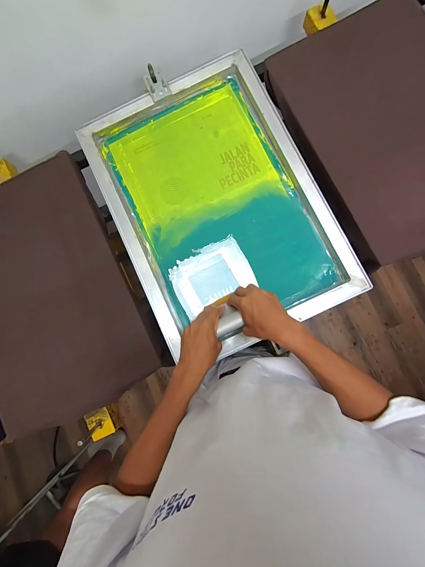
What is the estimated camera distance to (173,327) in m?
0.526

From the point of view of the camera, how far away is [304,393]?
325 millimetres

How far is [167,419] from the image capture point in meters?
0.358

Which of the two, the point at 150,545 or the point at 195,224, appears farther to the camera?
the point at 195,224

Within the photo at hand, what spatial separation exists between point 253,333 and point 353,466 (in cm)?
23.4

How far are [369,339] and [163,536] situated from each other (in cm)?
149.6

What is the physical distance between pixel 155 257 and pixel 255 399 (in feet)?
1.293

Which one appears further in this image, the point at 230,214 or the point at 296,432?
the point at 230,214

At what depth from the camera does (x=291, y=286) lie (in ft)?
1.794

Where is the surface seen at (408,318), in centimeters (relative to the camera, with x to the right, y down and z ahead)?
(113.1, 20.2, 132.0)

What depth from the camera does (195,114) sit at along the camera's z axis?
59.5cm

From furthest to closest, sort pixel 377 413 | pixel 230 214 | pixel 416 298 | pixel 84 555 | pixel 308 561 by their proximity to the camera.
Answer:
pixel 416 298, pixel 230 214, pixel 377 413, pixel 84 555, pixel 308 561

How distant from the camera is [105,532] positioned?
253mm

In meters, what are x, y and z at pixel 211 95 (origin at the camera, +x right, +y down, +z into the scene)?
(-0.003, -0.492, 0.600)

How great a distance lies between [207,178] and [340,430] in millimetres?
551

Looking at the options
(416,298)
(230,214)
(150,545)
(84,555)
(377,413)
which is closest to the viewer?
(150,545)

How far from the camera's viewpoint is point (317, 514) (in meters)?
0.164

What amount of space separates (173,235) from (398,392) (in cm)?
157.5

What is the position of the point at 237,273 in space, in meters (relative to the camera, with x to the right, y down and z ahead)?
(0.059, -0.024, 0.547)

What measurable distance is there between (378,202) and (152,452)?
2.281 ft

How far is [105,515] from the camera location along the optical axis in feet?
0.888

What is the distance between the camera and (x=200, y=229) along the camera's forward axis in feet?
1.856

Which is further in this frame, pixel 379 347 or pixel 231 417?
pixel 379 347
